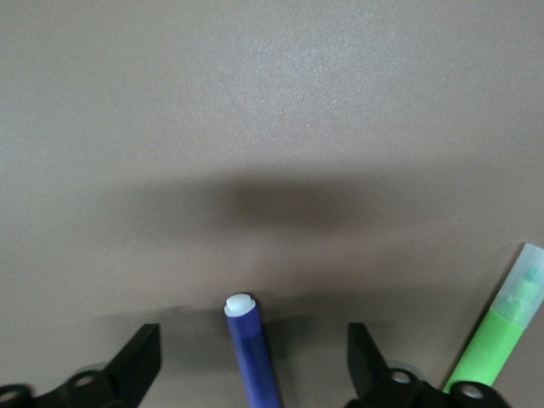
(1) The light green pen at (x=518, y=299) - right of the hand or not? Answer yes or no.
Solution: yes
